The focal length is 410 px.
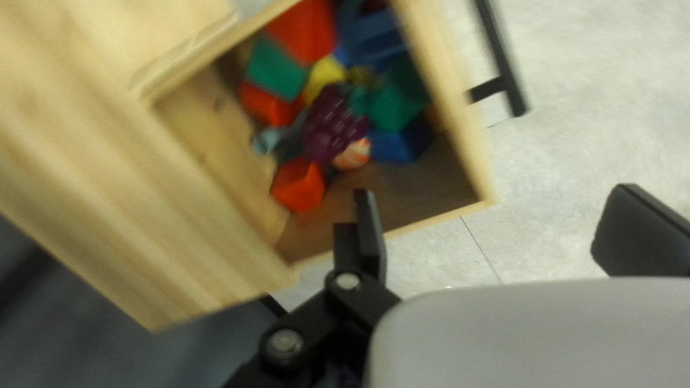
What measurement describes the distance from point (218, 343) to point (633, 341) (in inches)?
26.26

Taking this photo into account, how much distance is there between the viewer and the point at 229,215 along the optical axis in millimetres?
266

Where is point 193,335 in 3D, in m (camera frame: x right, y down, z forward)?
(-0.230, 0.215, 0.617)

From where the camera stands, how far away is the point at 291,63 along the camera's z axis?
10.95 inches

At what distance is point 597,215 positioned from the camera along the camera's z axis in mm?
403

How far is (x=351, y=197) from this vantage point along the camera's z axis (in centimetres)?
33.0

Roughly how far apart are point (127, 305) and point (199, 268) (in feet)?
0.358

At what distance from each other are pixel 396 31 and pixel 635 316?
23.0cm

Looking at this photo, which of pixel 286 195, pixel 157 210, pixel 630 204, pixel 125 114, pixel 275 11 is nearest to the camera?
pixel 630 204

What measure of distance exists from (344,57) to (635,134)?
254 mm

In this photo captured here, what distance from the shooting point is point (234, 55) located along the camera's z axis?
335mm

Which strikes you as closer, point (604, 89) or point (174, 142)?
point (174, 142)

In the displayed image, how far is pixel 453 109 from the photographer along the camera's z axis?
21.1 centimetres

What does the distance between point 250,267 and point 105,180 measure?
0.112 meters

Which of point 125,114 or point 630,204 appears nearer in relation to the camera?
point 630,204

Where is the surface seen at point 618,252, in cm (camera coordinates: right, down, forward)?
(9.5, 2.0, 14.3)

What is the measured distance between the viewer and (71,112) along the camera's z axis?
23.6cm

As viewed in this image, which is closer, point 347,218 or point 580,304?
point 580,304

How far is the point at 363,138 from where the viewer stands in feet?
1.045

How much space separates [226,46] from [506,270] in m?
0.396

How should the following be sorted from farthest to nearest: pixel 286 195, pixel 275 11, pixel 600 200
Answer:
pixel 600 200 > pixel 286 195 > pixel 275 11

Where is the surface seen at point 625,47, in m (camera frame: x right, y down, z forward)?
(0.210, -0.110, 0.310)

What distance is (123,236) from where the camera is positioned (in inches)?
11.67
